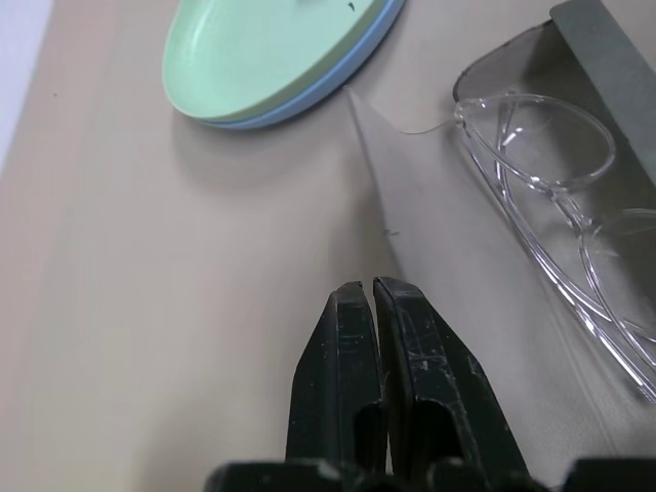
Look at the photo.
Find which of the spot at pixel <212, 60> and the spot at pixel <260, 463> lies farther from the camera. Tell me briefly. Farther: the spot at pixel <212, 60>
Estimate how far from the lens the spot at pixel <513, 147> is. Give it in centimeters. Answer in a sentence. I'd estimate 15.5 centimetres.
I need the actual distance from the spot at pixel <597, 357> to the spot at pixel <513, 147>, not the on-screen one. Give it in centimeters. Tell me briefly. Roughly 8.0 centimetres in a straight line.
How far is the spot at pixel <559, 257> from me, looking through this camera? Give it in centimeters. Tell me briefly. Approximately 13.7 centimetres.
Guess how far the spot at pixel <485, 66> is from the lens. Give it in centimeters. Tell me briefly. 15.6 centimetres from the camera.
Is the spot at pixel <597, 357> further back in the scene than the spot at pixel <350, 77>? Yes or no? no
